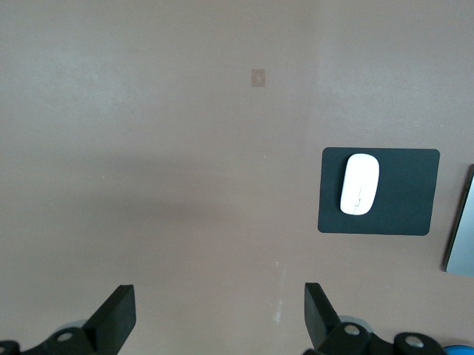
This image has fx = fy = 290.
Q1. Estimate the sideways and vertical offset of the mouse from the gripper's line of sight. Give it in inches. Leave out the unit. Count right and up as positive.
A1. 8.8, 1.5

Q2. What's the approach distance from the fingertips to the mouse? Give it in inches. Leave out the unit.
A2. 13.6

